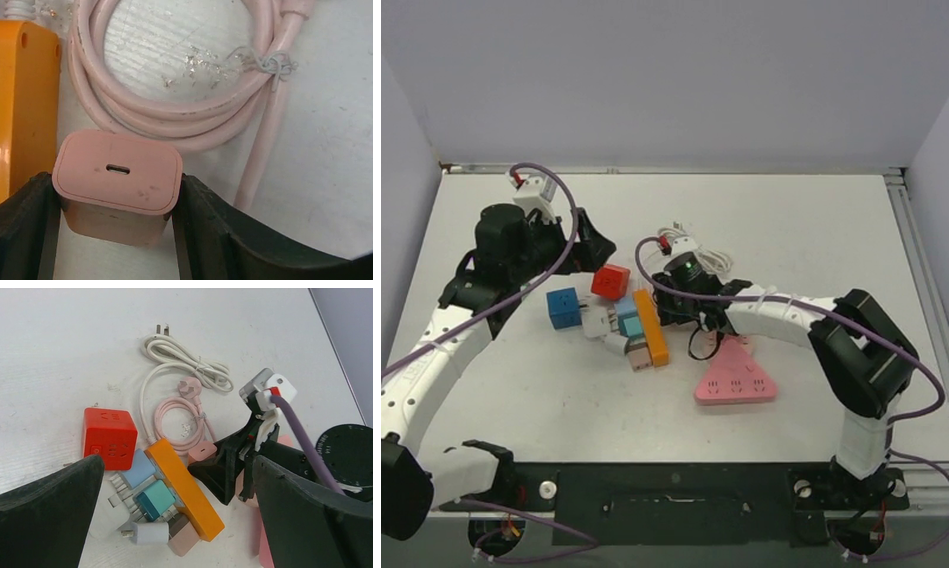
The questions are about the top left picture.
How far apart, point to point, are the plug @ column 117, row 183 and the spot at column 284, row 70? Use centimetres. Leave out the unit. 8.3
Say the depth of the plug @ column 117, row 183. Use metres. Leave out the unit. 0.123
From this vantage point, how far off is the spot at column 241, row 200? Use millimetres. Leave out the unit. 173
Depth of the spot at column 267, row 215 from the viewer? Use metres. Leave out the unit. 0.183
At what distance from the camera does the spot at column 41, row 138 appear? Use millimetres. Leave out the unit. 155
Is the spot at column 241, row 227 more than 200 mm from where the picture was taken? No.
